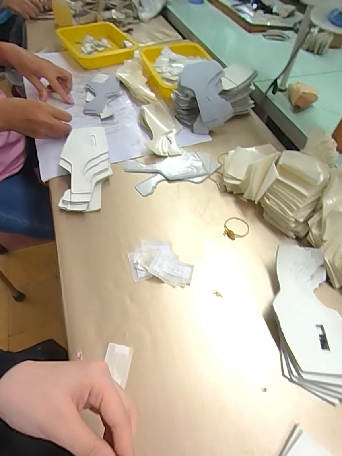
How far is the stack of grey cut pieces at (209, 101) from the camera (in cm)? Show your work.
Endpoints: (172, 102), (253, 102)
Real size: about 19.4 cm
Size in the image = 253 - 172 = 81 px
Focal length: about 270 px
Distance = focal length * real size / size in the image = 270 * 19.4 / 81 = 64.7 cm
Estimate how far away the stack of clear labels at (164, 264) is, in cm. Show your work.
Endpoints: (128, 259), (193, 268)
Real size: about 10.7 cm
Size in the image = sqrt((193 - 128)^2 + (268 - 259)^2) = 66 px
Distance = focal length * real size / size in the image = 270 * 10.7 / 66 = 43.8 cm
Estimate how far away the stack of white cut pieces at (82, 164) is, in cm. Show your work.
Endpoints: (87, 127), (85, 212)
Real size: about 17.1 cm
Size in the image = sqrt((87 - 85)^2 + (212 - 127)^2) = 85 px
Distance = focal length * real size / size in the image = 270 * 17.1 / 85 = 54.3 cm
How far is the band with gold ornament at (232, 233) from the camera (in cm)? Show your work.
Endpoints: (223, 228), (249, 228)
Real size: about 4.7 cm
Size in the image = 249 - 223 = 26 px
Distance = focal length * real size / size in the image = 270 * 4.7 / 26 = 48.8 cm
